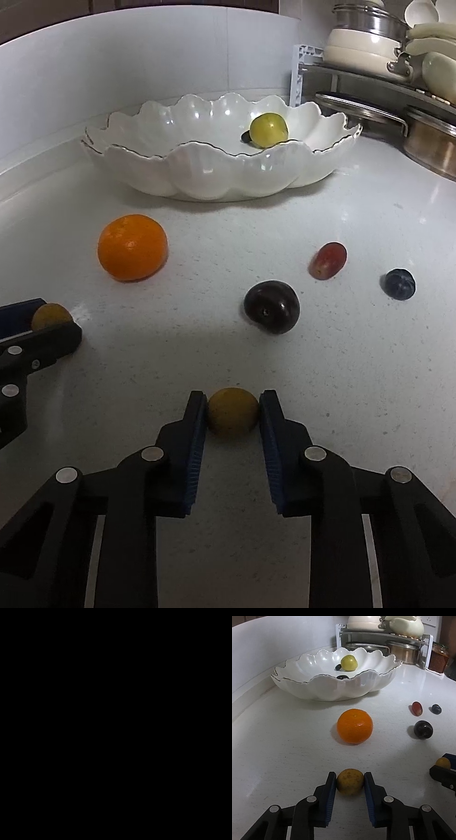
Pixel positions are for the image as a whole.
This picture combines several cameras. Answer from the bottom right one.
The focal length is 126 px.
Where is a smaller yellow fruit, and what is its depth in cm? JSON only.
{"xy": [443, 763], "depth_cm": 11.6}
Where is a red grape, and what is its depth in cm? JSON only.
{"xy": [416, 708], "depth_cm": 19.3}
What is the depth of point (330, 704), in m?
0.22
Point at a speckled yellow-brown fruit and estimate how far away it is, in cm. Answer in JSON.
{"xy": [350, 785], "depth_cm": 10.4}
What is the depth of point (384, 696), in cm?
23.7
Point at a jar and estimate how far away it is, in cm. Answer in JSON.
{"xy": [438, 657], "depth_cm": 33.5}
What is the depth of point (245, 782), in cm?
12.3
